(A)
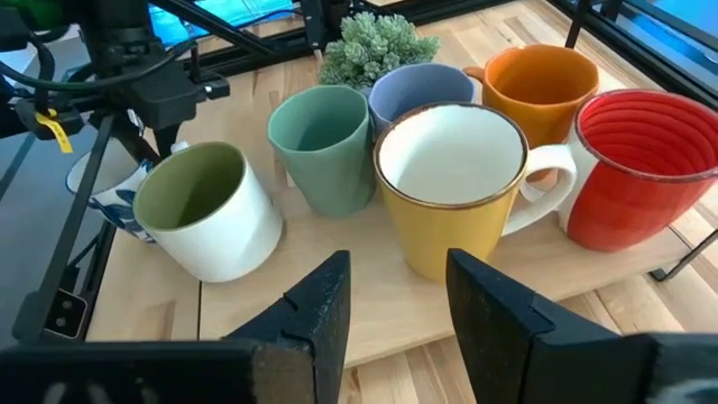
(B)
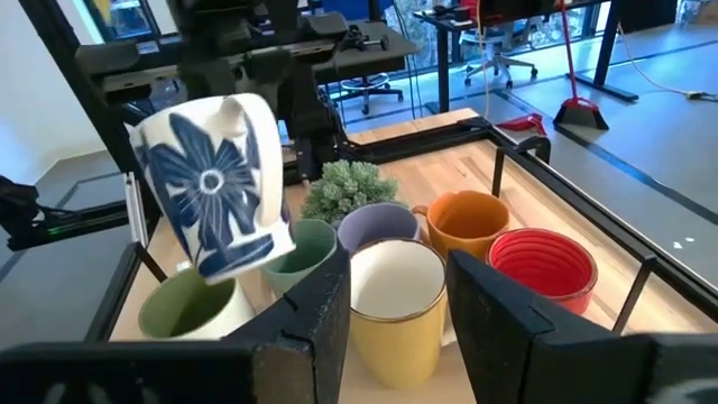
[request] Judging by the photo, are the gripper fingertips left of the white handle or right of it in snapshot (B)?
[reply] right
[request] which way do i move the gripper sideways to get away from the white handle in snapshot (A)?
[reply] left
